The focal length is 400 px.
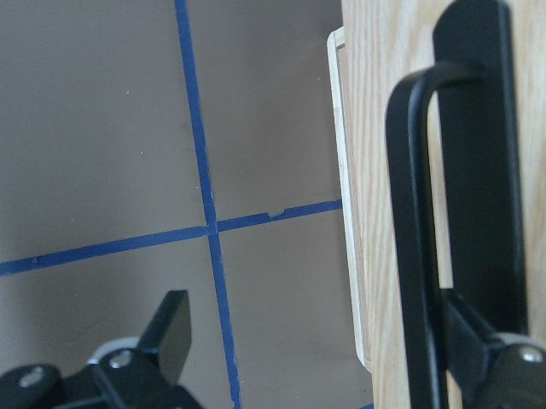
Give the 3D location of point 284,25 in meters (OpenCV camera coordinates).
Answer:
(0.004, -0.159, 0.357)

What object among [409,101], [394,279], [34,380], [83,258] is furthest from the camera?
[83,258]

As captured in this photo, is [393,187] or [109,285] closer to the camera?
[393,187]

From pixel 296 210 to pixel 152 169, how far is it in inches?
5.39

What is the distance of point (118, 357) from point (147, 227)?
24.9 centimetres

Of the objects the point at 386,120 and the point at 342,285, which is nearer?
the point at 386,120

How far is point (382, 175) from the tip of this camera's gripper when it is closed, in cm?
7.8

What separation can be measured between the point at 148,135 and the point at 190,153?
0.037 meters

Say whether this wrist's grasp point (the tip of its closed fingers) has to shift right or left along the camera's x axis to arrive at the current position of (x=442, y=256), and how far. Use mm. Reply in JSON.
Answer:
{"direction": "right", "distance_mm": 57}

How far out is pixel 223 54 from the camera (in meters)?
0.341

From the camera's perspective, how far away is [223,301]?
36.9cm

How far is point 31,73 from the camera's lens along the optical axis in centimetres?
29.4

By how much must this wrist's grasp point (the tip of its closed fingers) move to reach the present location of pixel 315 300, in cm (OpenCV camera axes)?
(2.4, 6.0, 24.4)

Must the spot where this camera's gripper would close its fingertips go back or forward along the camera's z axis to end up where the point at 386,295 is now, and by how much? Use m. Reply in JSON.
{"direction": "forward", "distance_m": 0.049}

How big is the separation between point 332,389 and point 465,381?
342 mm

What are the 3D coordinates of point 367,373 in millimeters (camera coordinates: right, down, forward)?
(96, 187, 437)

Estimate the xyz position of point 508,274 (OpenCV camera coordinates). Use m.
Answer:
(0.081, 0.026, 0.142)

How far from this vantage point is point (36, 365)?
9.7 cm

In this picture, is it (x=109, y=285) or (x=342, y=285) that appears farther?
(x=342, y=285)

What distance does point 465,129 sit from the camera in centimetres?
15.0

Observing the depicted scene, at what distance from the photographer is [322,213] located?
0.394 m

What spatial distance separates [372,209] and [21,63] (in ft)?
0.894

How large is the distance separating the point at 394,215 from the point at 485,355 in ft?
0.168

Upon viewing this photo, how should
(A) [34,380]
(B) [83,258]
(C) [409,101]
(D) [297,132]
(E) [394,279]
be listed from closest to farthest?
1. (A) [34,380]
2. (C) [409,101]
3. (E) [394,279]
4. (B) [83,258]
5. (D) [297,132]

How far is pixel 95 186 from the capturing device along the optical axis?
1.045 feet

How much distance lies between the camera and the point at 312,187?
0.387 m

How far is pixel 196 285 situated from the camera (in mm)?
358
